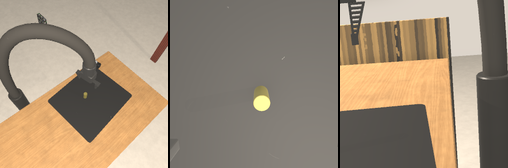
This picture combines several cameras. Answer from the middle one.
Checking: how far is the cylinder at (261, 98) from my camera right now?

8.5 inches

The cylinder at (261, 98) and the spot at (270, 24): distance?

4.3 inches

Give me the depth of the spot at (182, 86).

10.5 inches

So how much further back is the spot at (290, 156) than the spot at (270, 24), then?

2.2 inches

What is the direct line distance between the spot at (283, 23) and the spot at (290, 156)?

9.1 inches

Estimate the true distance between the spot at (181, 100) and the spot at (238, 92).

3.7 inches

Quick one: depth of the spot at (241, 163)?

11.9 inches

